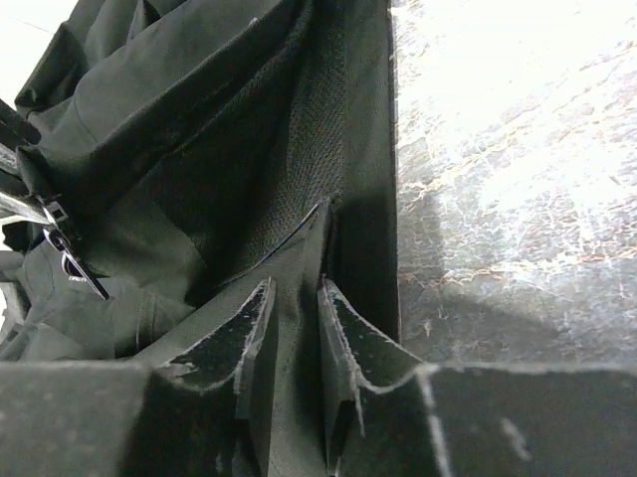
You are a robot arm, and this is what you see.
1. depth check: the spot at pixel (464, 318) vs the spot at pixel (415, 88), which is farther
The spot at pixel (415, 88).
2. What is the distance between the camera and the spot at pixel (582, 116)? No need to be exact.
About 0.12 m.
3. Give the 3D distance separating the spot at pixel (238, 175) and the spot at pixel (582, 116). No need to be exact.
About 0.14 m.
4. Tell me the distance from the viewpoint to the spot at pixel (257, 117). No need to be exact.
About 0.20 m.
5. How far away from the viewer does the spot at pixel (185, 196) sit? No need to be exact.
About 0.19 m.
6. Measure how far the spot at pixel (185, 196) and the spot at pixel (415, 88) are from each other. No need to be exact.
About 0.11 m.
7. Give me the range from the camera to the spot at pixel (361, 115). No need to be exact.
About 0.18 m.
